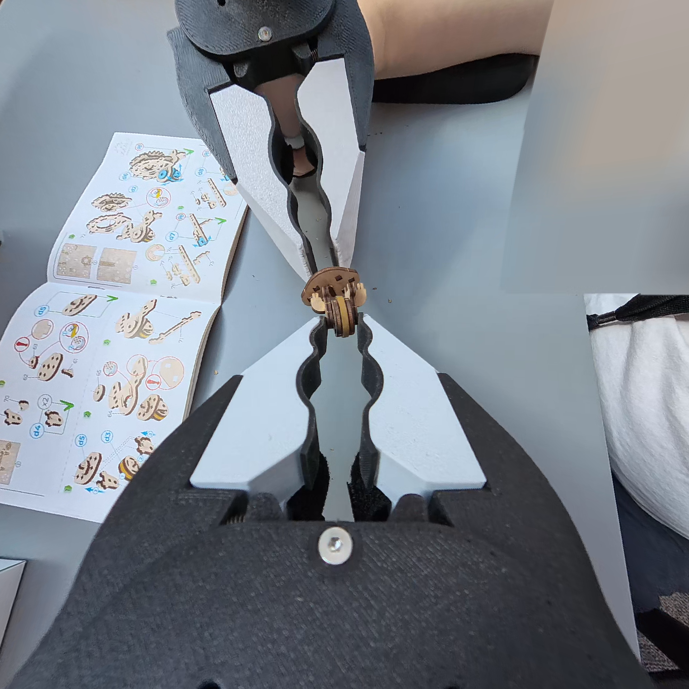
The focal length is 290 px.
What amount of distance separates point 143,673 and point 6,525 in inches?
9.65

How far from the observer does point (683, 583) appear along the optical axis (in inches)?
10.80

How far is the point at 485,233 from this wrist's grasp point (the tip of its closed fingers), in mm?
152

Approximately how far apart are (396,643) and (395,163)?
28.8 centimetres

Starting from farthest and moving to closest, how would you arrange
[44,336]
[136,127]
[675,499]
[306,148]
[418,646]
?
[136,127]
[675,499]
[44,336]
[306,148]
[418,646]

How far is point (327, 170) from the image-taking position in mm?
140

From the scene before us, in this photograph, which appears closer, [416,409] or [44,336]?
[416,409]

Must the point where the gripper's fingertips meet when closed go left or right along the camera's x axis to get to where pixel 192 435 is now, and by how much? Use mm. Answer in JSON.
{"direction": "left", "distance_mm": 39}

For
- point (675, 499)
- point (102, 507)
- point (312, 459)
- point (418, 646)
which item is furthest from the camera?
point (675, 499)

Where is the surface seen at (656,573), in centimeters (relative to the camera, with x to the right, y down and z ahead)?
(28.9, 21.2, 26.8)

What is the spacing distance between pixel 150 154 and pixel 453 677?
0.36m

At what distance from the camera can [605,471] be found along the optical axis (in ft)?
0.59

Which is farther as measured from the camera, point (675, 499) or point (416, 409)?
point (675, 499)

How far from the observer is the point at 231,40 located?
0.426 ft

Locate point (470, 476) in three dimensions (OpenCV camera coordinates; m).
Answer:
(0.028, 0.030, 0.065)

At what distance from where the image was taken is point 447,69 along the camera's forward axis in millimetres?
252

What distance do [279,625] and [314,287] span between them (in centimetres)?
12.6

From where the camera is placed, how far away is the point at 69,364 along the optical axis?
0.647 feet

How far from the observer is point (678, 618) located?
73.2cm

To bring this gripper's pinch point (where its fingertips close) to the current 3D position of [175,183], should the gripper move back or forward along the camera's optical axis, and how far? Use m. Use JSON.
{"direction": "forward", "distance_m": 0.094}

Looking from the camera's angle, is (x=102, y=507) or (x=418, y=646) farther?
(x=102, y=507)

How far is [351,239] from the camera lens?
15.0 centimetres

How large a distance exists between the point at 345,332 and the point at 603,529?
7.62 inches

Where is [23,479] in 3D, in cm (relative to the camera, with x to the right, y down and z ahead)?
(-20.6, 8.7, 18.6)

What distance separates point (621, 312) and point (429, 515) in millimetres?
275

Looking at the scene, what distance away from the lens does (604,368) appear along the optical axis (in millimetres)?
251

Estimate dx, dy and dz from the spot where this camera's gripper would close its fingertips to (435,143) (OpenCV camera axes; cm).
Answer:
(8.0, -16.0, 9.9)
